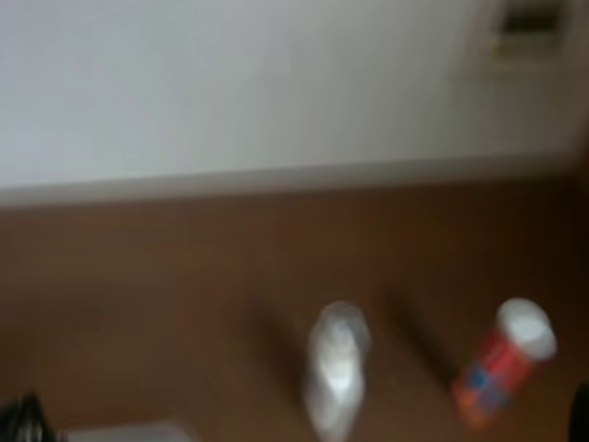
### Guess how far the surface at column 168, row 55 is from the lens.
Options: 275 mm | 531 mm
531 mm

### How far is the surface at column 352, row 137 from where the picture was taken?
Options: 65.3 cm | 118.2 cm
65.3 cm

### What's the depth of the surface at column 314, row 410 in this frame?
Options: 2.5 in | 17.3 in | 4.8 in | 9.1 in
17.3 in

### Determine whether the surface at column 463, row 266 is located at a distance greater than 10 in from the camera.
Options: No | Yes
Yes

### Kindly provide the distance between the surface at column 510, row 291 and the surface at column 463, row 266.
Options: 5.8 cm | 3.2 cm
5.8 cm

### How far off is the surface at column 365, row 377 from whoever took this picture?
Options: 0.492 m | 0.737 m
0.492 m

